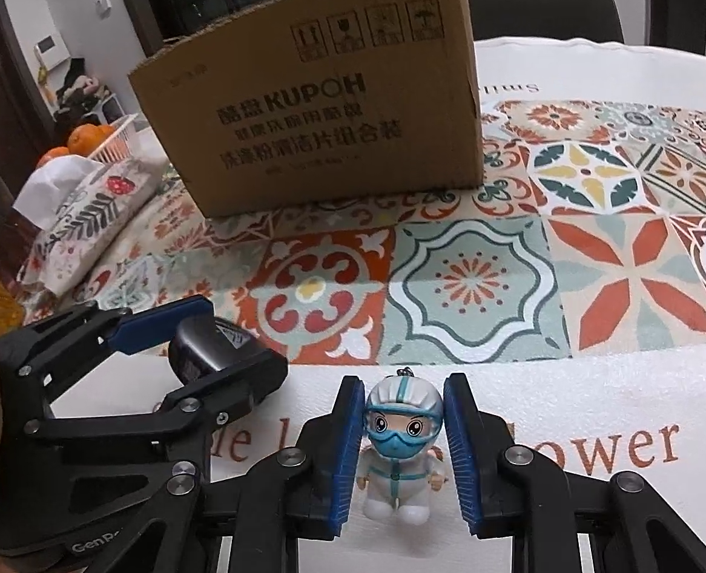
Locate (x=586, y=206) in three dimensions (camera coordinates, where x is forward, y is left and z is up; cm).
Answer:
(20.0, -14.7, 5.3)

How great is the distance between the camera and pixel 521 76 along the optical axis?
0.36m

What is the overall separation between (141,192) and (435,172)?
34.4 cm

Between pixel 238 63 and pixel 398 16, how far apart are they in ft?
0.32

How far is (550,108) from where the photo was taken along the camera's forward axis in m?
0.29

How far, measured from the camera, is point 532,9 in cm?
54.4

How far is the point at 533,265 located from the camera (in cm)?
18.3

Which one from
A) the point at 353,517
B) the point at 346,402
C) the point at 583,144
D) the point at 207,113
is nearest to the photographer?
the point at 346,402

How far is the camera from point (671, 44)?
1.74 metres

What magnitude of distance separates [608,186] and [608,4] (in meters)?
0.67

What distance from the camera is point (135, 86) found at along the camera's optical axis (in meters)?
0.21

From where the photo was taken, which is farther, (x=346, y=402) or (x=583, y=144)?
(x=583, y=144)

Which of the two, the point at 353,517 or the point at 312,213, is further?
the point at 312,213

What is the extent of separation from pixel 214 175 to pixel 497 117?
25.3 centimetres

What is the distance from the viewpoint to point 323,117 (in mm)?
214

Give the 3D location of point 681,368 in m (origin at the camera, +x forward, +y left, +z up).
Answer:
(0.119, -0.149, -0.038)

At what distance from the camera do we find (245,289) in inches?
9.34
